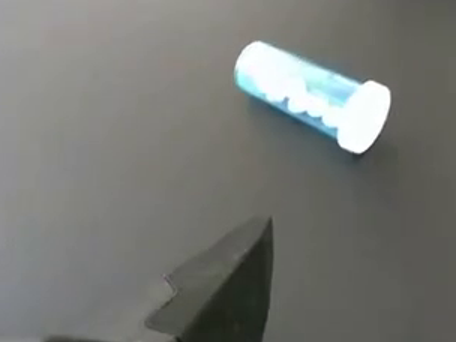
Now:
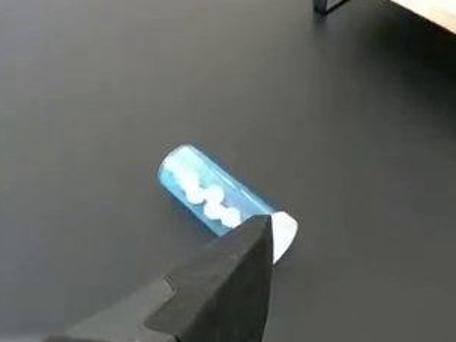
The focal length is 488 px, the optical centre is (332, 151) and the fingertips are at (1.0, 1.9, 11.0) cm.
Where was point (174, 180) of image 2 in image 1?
[252, 83]
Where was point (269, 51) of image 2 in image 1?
out of view
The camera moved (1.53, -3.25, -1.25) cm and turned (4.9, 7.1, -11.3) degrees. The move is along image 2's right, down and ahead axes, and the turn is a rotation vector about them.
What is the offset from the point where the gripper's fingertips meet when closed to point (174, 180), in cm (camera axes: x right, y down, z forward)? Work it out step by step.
Match in image 1: (252, 83)
Lens distortion: small
Corrected for the turn = (252, 83) rotated by (-4.9, -7.1, 11.3) degrees = (201, 103)
Disparity in y = 103 − 180 = -77 px
Pixels from centre = 103 − 151 = -48 px
Depth = (focal length × move down − pixels from centre × move ahead) ÷ disparity = (488 × (-3.25) − (-48) × (-1.25)) ÷ (-77) = (-1586 − 60) ÷ (-77) = -1646 ÷ (-77) = 21.4 cm
Right of the camera = (x − centre x) × depth ÷ focal length = (174 − 332) × 21.4 ÷ 488 = -6.9 cm
Down from the camera = (y − centre y) × depth ÷ focal length = (180 − 151) × 21.4 ÷ 488 = 1.3 cm
From the fingertips = (right, down, depth) − fingertips = (-6.9, 1.3, 21.4) − (1.0, 1.9, 11.0) = (-7.9, -0.6, 10.4) cm
Between the fingers? no
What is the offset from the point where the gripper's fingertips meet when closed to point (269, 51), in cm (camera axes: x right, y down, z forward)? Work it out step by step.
Match in image 1: out of view, so can't triangulate
Depth ≈ 30.3 cm
Right of the camera = (x − centre x) × depth ÷ focal length = (269 − 332) × 30.3 ÷ 488 = -3.9 cm
Down from the camera = (y − centre y) × depth ÷ focal length = (51 − 151) × 30.3 ÷ 488 = -6.2 cm
From the fingertips = (right, down, depth) − fingertips = (-3.9, -6.2, 30.3) − (1.0, 1.9, 11.0) = (-4.9, -8.1, 19.3) cm
Between the fingers? no
